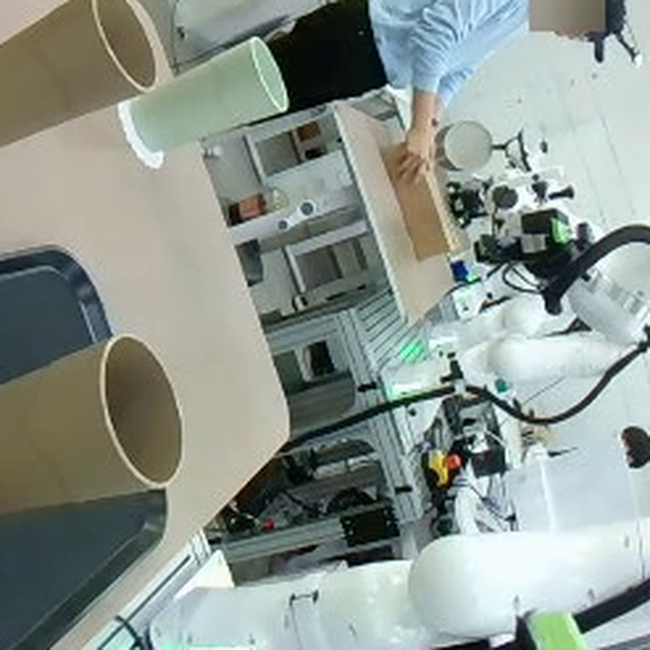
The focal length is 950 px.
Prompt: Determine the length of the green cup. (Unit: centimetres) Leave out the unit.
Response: 16.7

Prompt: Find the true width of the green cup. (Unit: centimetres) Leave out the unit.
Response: 7.1

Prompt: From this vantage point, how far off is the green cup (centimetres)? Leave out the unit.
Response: 96.7

